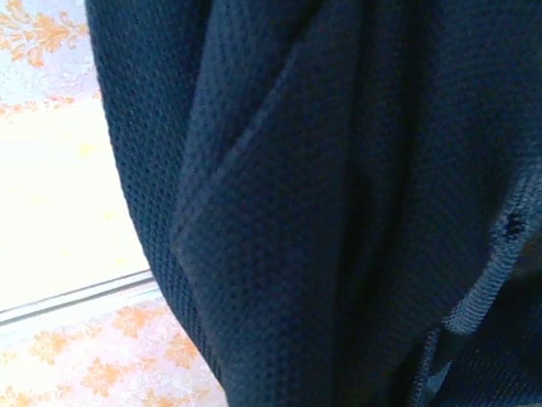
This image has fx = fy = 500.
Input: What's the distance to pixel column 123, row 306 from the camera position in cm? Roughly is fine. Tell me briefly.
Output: It's 78cm away.
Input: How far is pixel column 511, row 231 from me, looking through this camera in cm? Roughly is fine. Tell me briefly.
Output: 8cm.
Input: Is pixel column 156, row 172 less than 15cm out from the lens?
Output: yes
